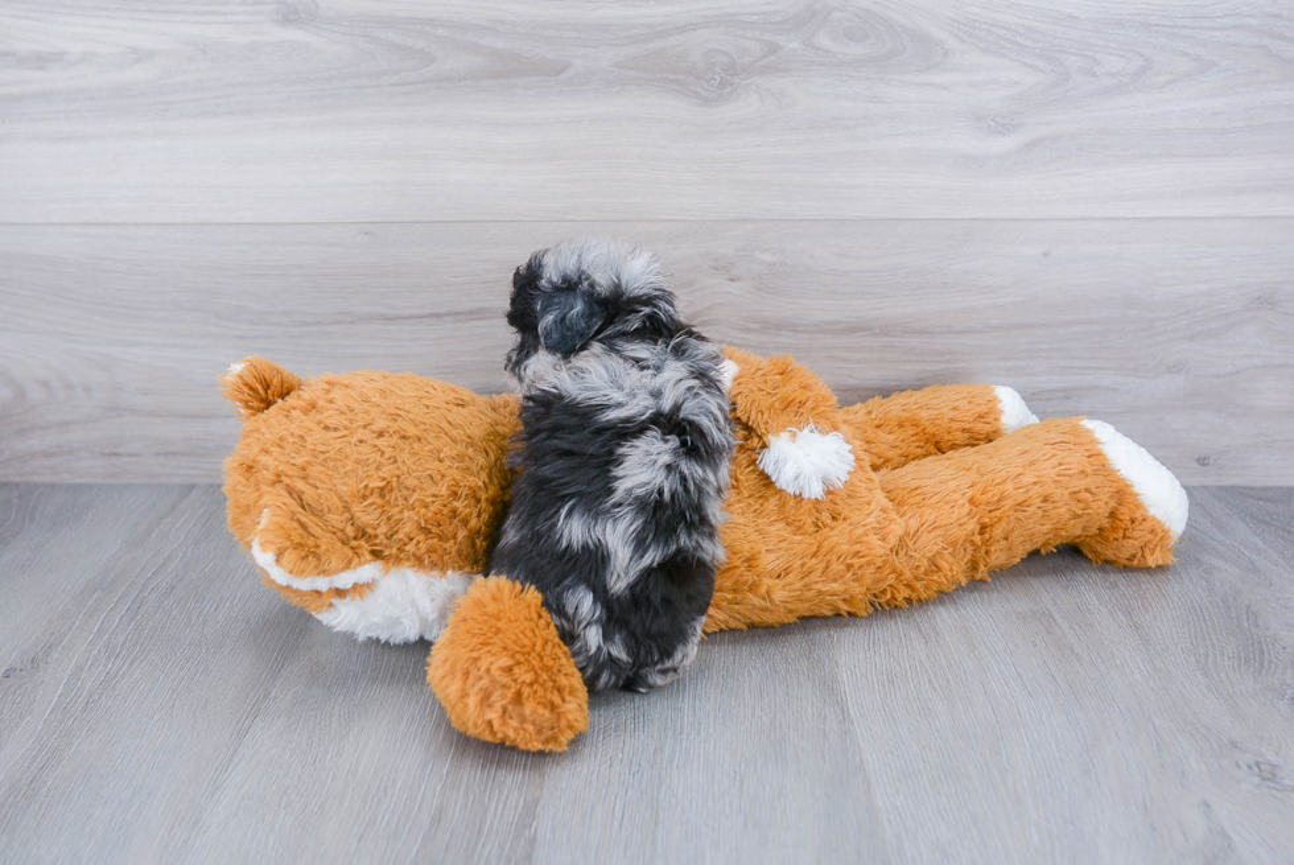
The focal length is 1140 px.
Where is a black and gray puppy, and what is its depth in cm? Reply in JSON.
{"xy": [613, 461], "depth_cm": 61.3}
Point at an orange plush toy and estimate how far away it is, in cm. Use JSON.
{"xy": [791, 507], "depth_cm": 68.9}
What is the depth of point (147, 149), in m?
0.797
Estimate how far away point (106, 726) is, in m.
0.624
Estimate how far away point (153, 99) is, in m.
0.787
